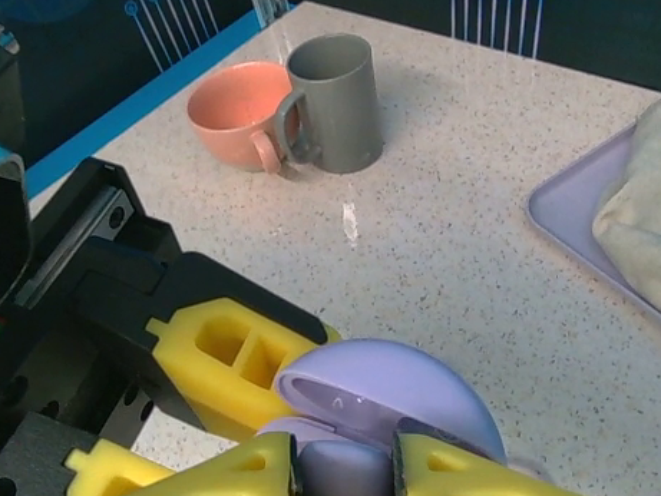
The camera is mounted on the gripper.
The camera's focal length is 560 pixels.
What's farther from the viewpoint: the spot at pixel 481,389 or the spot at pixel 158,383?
the spot at pixel 481,389
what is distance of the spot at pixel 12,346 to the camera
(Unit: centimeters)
11.7 centimeters
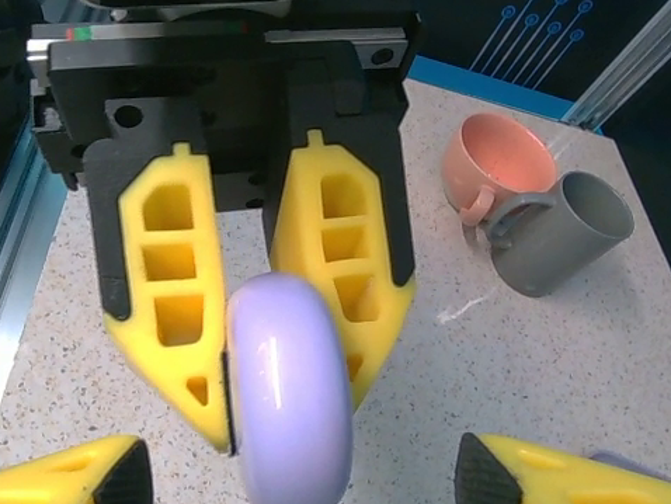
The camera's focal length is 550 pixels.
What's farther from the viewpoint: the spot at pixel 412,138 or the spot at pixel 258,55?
the spot at pixel 412,138
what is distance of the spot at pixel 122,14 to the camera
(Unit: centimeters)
12.3 centimeters
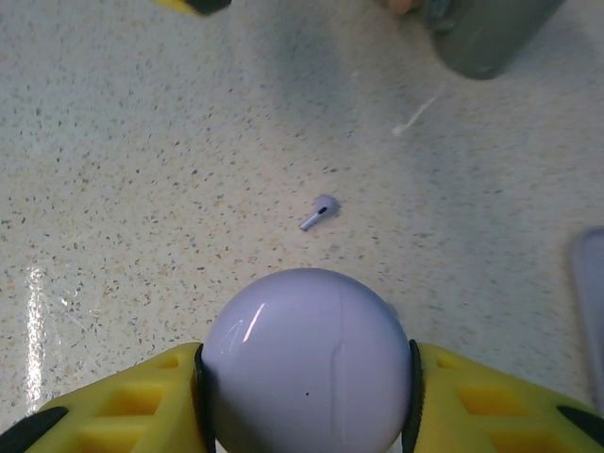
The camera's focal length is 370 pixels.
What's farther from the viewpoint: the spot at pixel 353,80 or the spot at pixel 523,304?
the spot at pixel 353,80
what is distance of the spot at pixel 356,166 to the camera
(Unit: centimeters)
29.5 centimeters
